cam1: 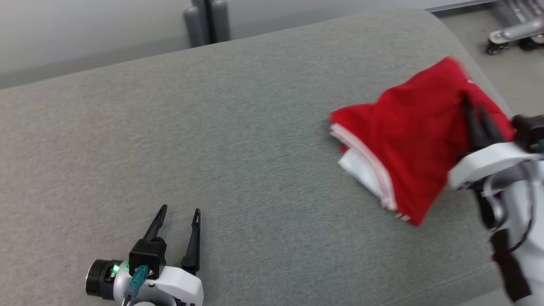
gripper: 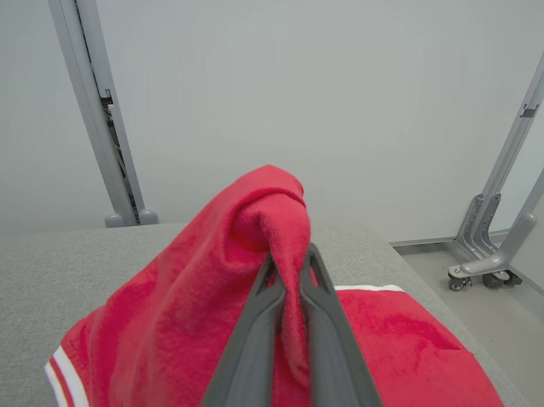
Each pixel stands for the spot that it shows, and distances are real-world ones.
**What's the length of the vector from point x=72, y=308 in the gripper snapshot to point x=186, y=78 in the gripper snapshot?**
0.379 m

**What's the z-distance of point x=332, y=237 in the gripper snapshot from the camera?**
0.352 m

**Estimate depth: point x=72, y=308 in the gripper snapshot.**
0.250 m

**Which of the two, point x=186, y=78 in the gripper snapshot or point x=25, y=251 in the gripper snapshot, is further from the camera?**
point x=186, y=78 in the gripper snapshot

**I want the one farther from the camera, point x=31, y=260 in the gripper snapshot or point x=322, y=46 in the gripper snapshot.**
point x=322, y=46 in the gripper snapshot

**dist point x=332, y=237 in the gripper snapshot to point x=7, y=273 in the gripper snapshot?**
0.361 m

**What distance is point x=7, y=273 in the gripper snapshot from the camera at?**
0.294 m

